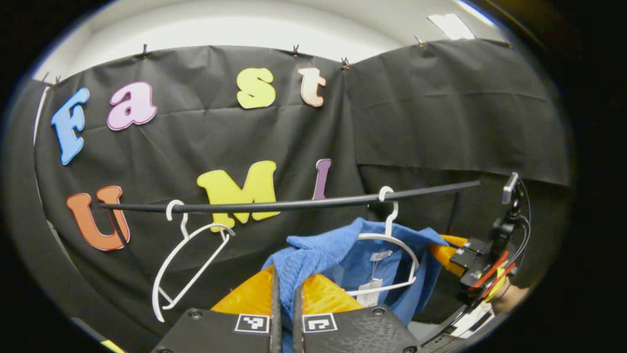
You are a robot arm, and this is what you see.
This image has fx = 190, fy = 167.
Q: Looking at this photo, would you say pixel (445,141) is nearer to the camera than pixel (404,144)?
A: Yes.
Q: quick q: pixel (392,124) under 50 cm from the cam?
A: No.
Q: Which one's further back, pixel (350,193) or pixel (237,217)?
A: Pixel (350,193), I'd say.
